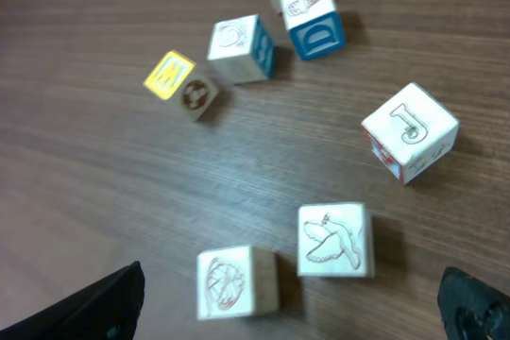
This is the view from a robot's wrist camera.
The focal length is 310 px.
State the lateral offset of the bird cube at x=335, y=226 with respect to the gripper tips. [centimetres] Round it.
2 centimetres to the right.
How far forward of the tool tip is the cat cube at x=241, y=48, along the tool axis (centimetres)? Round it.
Something like 13 centimetres.
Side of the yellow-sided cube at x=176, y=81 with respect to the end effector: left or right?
Easy: left.
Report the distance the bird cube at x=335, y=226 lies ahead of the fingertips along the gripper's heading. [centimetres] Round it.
Roughly 4 centimetres.
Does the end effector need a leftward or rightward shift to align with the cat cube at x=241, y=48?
Left, as far as I can tell.
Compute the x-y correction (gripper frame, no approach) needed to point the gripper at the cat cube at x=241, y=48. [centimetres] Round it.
You'd move 3 centimetres to the left and 6 centimetres up.
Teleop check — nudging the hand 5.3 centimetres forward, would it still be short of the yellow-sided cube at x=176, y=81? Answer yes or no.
Yes.
